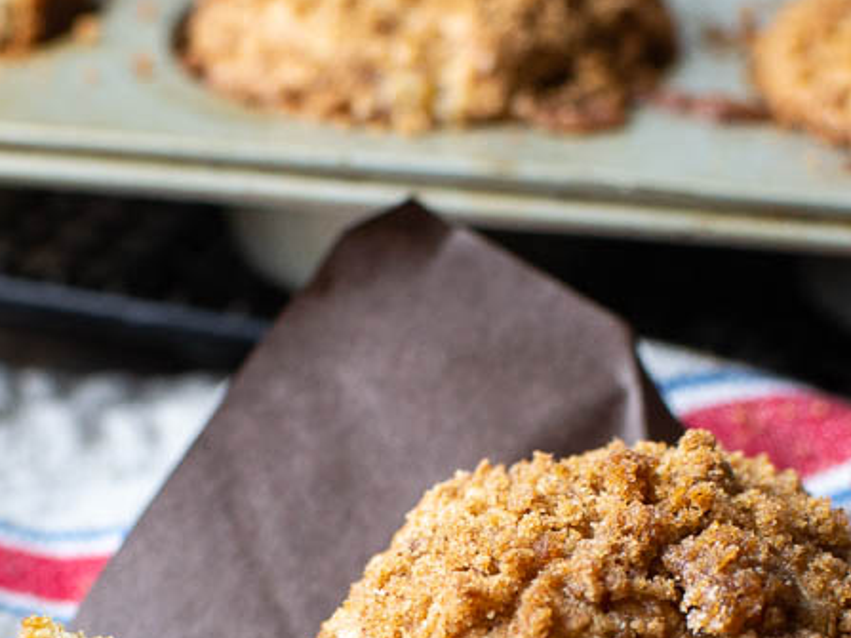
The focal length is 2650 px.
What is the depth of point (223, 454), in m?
0.364
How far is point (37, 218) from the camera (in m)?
0.493
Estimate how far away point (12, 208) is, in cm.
49.0
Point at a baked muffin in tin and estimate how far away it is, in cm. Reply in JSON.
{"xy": [436, 18], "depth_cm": 45.3}
